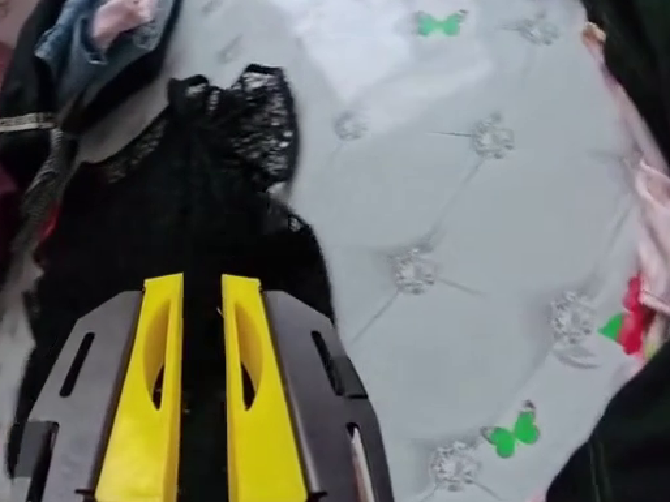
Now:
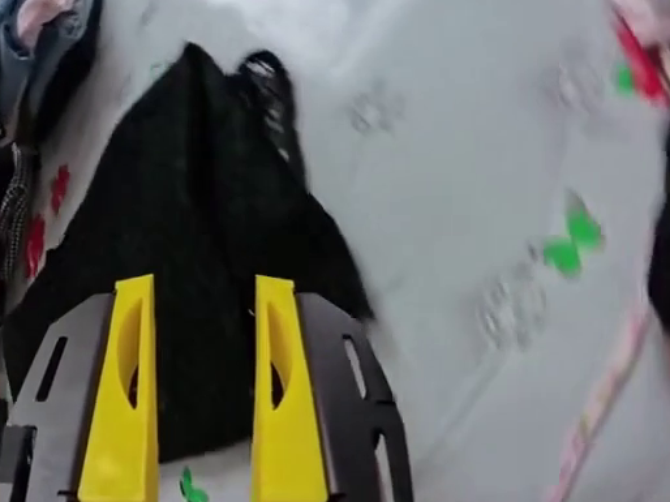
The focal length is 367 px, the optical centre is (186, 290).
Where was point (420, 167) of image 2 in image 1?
[430, 333]
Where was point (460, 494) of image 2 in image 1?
out of view
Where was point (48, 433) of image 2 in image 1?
moved
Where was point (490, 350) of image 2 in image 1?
[432, 483]
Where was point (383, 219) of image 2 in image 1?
[388, 362]
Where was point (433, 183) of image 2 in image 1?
[435, 349]
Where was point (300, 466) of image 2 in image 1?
moved
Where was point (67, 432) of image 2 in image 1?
moved
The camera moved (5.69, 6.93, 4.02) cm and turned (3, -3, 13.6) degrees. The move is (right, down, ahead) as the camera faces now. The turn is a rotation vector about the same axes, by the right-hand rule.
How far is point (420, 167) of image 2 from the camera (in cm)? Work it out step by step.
Same point in image 1: (430, 333)
Lens distortion: too large to triangulate
Estimated depth ~ 17.9 cm
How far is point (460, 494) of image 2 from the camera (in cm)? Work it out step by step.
Same point in image 1: out of view, so can't triangulate
Estimated depth ~ 14.6 cm
